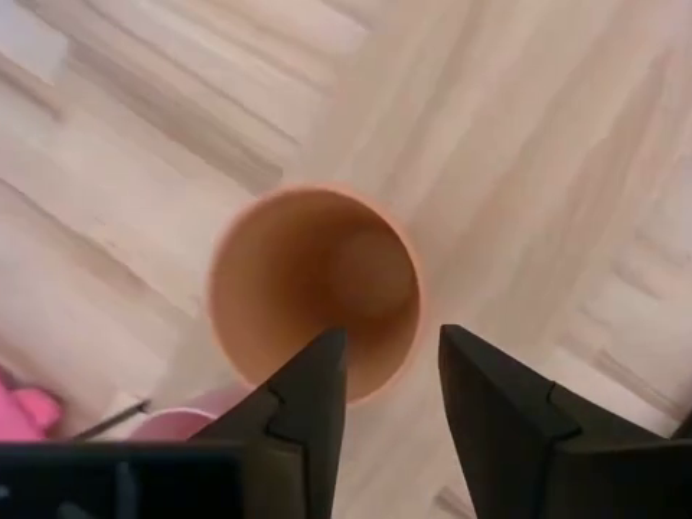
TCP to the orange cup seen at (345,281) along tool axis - 0.17 m
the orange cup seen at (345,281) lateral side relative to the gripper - left
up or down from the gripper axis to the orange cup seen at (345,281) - down
